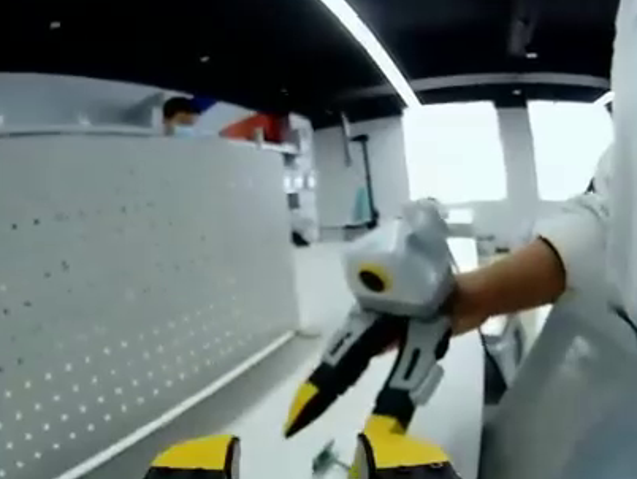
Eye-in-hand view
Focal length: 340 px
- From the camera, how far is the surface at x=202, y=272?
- 452 millimetres
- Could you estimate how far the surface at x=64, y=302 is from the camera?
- 267 millimetres
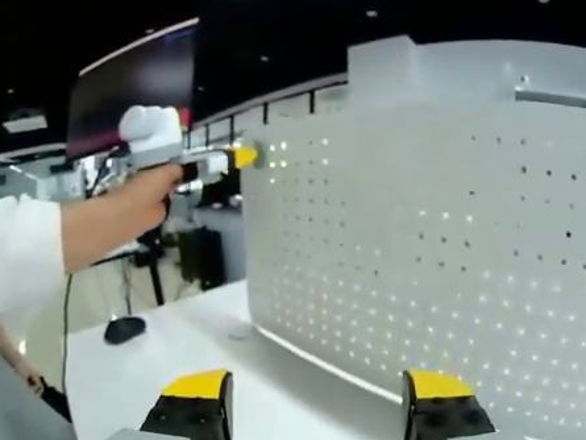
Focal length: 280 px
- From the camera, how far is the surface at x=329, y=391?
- 335 millimetres
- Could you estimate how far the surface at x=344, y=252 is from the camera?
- 342 millimetres
